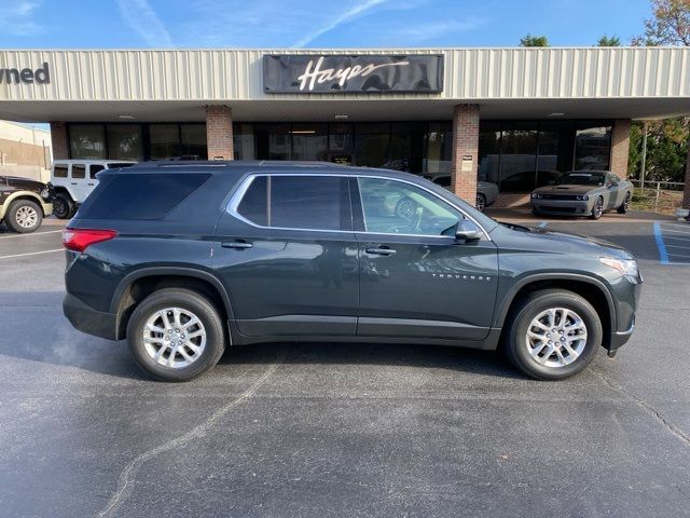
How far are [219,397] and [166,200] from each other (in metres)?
1.68

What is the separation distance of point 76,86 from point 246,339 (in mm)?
12858

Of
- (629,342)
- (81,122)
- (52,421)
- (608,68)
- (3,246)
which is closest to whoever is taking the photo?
(52,421)

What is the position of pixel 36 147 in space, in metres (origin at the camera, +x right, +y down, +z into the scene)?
(-38.02, -13.73, 61.81)

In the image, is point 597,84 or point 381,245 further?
point 597,84

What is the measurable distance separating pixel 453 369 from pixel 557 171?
18.1 meters

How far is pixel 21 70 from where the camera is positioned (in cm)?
1381

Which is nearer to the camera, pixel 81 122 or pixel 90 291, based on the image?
pixel 90 291

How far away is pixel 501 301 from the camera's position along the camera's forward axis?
4.02 meters

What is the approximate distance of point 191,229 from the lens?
4062mm

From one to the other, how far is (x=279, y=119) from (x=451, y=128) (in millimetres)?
6731

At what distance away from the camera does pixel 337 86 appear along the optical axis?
535 inches

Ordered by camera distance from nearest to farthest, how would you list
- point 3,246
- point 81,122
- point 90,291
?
point 90,291
point 3,246
point 81,122

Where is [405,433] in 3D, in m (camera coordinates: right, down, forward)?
(0.41, 1.16, 3.35)

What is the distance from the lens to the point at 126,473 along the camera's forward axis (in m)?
2.91

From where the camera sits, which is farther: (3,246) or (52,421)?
(3,246)

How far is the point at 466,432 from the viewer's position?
3.37 m

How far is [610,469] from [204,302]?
10.1 ft

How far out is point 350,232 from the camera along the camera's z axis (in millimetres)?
4031

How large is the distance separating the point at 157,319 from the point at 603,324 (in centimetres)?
372

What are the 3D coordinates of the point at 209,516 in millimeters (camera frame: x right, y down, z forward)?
(-687, 1305, 2549)

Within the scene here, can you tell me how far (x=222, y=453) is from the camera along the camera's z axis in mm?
3105

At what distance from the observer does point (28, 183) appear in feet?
44.2
